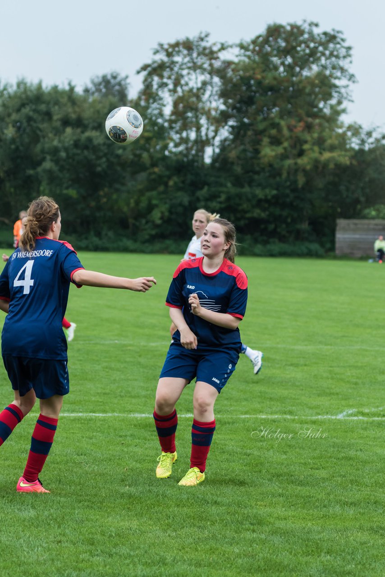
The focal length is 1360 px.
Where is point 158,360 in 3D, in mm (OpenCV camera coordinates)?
(-490, 1022, 19297)

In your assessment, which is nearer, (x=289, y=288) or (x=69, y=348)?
(x=69, y=348)

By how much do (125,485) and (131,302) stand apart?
81.5ft

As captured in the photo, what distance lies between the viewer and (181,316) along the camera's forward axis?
32.4ft

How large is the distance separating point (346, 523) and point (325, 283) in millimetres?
39251

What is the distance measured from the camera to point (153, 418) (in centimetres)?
1315

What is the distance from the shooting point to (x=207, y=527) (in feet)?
24.8

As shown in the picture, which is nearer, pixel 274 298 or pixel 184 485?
pixel 184 485

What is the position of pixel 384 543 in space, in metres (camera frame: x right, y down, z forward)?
(1.02, 1.36, 7.24)

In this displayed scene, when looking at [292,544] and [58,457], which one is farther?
[58,457]

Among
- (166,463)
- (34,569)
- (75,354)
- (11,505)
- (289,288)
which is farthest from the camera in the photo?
(289,288)

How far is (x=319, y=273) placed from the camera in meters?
57.5

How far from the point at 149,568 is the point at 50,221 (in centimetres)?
301

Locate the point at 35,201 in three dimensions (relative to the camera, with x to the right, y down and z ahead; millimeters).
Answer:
(-1010, -558, 8734)

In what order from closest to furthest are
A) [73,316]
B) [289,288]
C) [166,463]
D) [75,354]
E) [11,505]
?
[11,505] → [166,463] → [75,354] → [73,316] → [289,288]

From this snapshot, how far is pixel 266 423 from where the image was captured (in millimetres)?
12820

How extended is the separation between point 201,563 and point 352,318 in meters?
22.7

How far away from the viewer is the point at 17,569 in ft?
21.0

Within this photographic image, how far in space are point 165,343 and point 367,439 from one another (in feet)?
34.5

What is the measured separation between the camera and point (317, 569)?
6.56m

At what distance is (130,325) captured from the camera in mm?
26234

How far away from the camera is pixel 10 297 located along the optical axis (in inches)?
360

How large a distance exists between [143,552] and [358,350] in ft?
48.9
